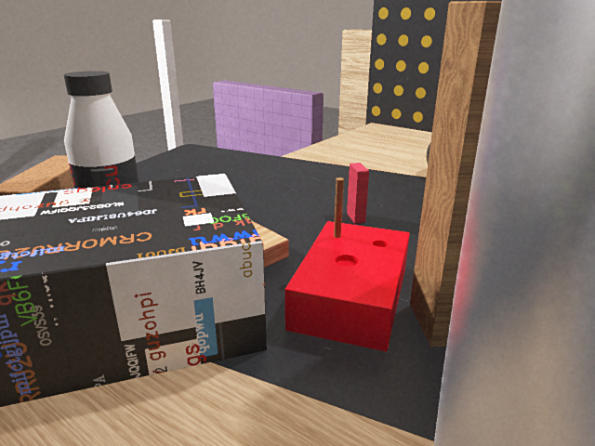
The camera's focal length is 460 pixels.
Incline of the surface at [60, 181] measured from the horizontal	90 deg
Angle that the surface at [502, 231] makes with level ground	90 deg
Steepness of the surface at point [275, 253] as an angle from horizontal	90 deg
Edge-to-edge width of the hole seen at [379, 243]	1.1 centimeters
